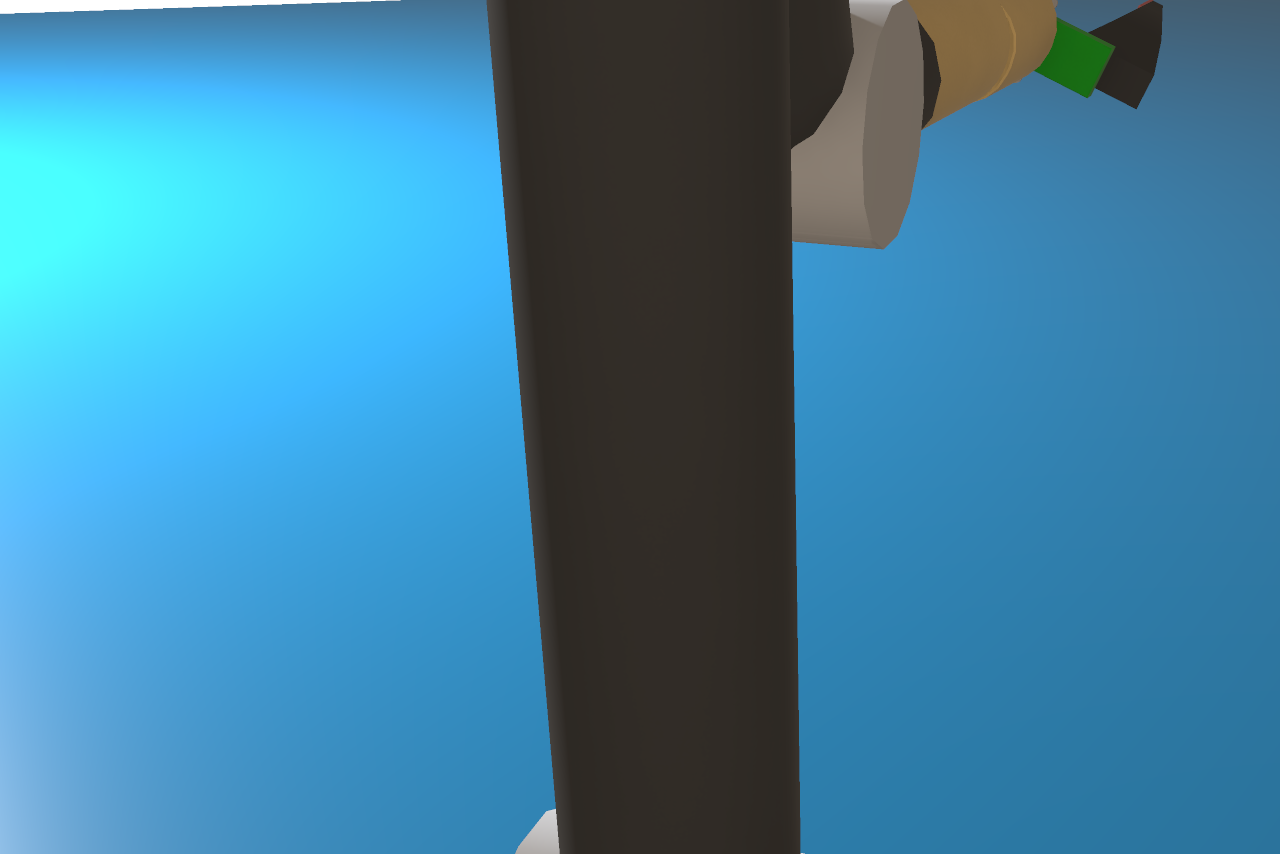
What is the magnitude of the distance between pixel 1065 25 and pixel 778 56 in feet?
1.267

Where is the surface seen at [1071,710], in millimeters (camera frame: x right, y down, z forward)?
(178, 117, 755)

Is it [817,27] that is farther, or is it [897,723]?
[897,723]

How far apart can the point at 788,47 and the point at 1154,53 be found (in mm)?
416

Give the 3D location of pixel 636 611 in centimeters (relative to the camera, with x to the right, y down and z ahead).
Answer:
(-0.1, 3.4, 33.6)

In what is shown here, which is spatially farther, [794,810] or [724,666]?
[794,810]

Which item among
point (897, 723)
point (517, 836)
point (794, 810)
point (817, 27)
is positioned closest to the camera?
point (794, 810)

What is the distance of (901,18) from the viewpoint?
1.605 ft

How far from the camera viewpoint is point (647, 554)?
0.330 meters

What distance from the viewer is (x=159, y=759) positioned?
727 millimetres

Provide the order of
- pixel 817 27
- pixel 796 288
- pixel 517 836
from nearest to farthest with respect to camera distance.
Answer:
1. pixel 817 27
2. pixel 517 836
3. pixel 796 288

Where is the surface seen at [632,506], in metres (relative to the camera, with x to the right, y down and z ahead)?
(-0.001, 0.014, 0.326)

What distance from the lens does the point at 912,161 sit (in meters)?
0.521

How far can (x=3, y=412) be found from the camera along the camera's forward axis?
1112 millimetres

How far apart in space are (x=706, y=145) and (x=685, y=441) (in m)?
0.053

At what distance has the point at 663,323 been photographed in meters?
0.310

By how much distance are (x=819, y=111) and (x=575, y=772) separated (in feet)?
0.621

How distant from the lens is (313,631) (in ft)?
2.726

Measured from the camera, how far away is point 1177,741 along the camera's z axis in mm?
731

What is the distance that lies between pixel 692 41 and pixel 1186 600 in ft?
2.059

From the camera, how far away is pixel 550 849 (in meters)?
0.400
